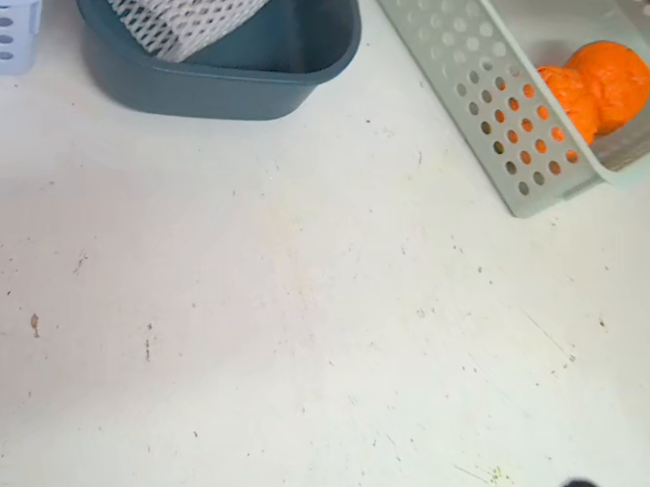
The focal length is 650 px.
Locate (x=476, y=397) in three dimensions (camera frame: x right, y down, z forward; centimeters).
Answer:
(8.3, 7.9, 40.1)

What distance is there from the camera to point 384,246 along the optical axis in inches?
16.06

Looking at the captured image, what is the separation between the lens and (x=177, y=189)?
1.193ft

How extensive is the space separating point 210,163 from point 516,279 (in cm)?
20.9

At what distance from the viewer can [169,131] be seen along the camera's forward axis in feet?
1.22

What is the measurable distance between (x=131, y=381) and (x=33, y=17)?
0.569ft

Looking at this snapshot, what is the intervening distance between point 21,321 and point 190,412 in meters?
0.09

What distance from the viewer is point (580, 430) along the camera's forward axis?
1.386 feet

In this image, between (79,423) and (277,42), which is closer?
(79,423)

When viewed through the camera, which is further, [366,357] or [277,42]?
[277,42]

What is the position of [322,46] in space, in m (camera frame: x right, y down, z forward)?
(-0.003, -0.117, 0.400)

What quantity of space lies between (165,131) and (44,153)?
0.07 metres

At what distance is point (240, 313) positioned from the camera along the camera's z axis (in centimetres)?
35.7

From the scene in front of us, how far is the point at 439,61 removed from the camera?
0.45m

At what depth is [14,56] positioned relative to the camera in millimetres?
323

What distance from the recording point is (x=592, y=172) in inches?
15.45

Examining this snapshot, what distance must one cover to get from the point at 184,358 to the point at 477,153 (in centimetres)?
24.0

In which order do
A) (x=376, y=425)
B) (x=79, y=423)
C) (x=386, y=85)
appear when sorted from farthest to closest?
(x=386, y=85) → (x=376, y=425) → (x=79, y=423)

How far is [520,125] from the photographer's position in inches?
16.51

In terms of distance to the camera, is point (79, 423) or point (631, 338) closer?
point (79, 423)

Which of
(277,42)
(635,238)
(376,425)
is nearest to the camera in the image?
(376,425)

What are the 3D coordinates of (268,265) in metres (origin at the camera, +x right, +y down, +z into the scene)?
(-0.034, 0.010, 0.372)

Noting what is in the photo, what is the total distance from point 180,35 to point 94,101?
0.06 m
